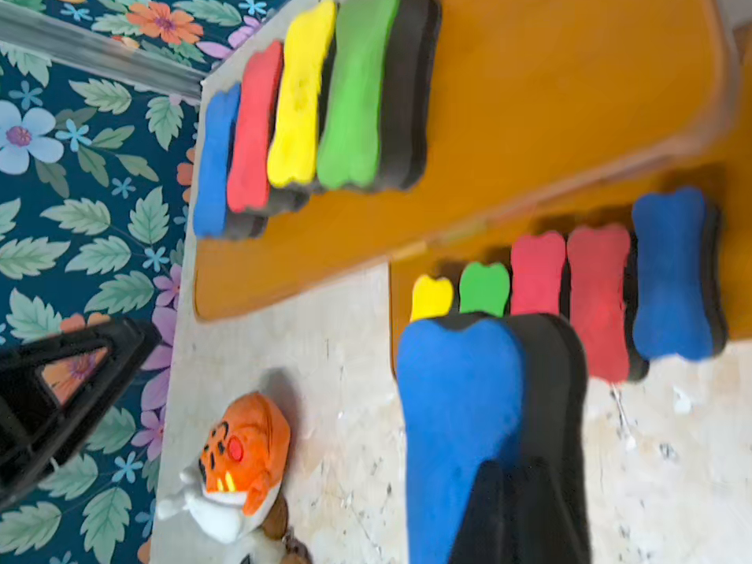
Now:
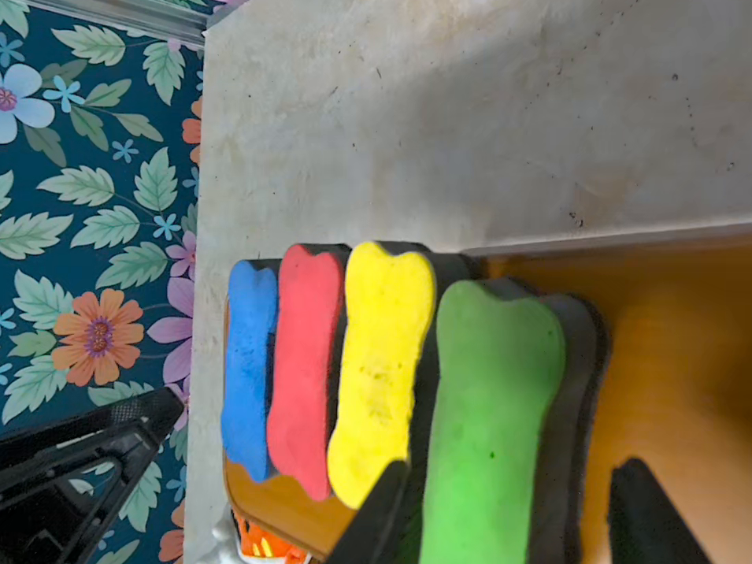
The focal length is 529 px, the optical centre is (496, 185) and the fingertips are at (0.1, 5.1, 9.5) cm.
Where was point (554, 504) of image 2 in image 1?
[402, 98]
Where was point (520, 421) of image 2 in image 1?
[375, 37]
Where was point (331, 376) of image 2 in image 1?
[271, 114]
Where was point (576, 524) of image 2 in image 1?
[423, 126]
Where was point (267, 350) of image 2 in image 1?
[230, 134]
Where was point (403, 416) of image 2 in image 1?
[315, 95]
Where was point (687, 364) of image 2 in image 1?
out of view
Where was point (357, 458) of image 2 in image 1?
[287, 145]
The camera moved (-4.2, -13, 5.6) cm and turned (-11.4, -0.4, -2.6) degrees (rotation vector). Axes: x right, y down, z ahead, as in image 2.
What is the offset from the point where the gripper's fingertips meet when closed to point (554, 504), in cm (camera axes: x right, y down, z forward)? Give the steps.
Same point in image 1: (402, 98)
Lens distortion: small
Corrected for the turn = (402, 98) rotated by (11.4, 0.4, 2.6) degrees = (407, -20)
Parallax in y = -20 - 504 = -524 px
Pixels from centre = -20 - 185 = -205 px
Depth = (focal length * move down - pixels from centre * move ahead) / parallax = (529 * (-13) - (-205) * 5.6) / (-524) = (-6877 - (-1148)) / (-524) = -5729 / (-524) = 10.9 cm
Right of the camera: about 1.2 cm
Down from the camera: about 6.1 cm
Offset = (right, down, depth) - fingertips = (1.2, 6.1, 10.9) - (0.1, 5.1, 9.5) = (1.1, 1.0, 1.4) cm
If I closed now, would that point be between the fingertips? maybe
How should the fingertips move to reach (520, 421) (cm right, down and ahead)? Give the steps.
Same point in image 1: (375, 37)
Lens distortion: small
Corrected for the turn = (375, 37) rotated by (11.4, 0.4, 2.6) degrees = (379, -90)
Parallax in y = -90 - 421 = -511 px
Pixels from centre = -90 - 185 = -275 px
Depth = (focal length * move down - pixels from centre * move ahead) / parallax = (529 * (-13) - (-275) * 5.6) / (-511) = (-6877 - (-1540)) / (-511) = -5337 / (-511) = 10.4 cm
Right of the camera: about 0.5 cm
Down from the camera: about 4.4 cm
Offset = (right, down, depth) - fingertips = (0.5, 4.4, 10.4) - (0.1, 5.1, 9.5) = (0.4, -0.7, 0.9) cm
If I closed now, would that point be between the fingertips? maybe
